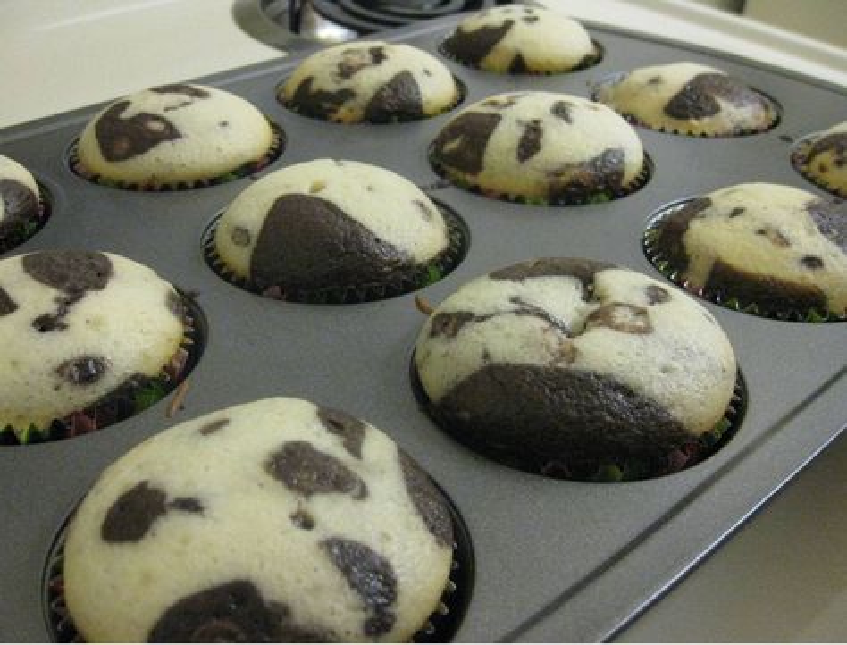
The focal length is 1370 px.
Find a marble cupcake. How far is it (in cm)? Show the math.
Pixel: (258, 535)
Endpoints: (65, 545), (451, 520)
Size in pixels = √((451 - 65)² + (545 - 520)²) = 387 px
True size ≈ 7.1 cm
Depth = focal length × true size / size in pixels = 1370 × 7.1 / 387 = 25.1 cm
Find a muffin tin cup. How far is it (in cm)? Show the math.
Pixel: (352, 290)
Endpoints: (224, 279), (463, 258)
Size in pixels = √((463 - 224)² + (279 - 258)²) = 240 px
True size ≈ 6.2 cm
Depth = focal length × true size / size in pixels = 1370 × 6.2 / 240 = 35.4 cm
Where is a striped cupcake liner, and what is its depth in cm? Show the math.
Pixel: (183, 186)
Endpoints: (75, 174), (277, 158)
Size in pixels = √((277 - 75)² + (174 - 158)²) = 203 px
True size ≈ 6.1 cm
Depth = focal length × true size / size in pixels = 1370 × 6.1 / 203 = 41.2 cm
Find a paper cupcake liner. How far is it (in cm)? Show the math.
Pixel: (424, 635)
Endpoints: (41, 595), (470, 585)
Size in pixels = √((470 - 41)² + (595 - 585)²) = 429 px
True size ≈ 8.0 cm
Depth = focal length × true size / size in pixels = 1370 × 8.0 / 429 = 25.5 cm
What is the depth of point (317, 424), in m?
0.269
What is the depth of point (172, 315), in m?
0.317
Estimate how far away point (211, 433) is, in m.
0.265
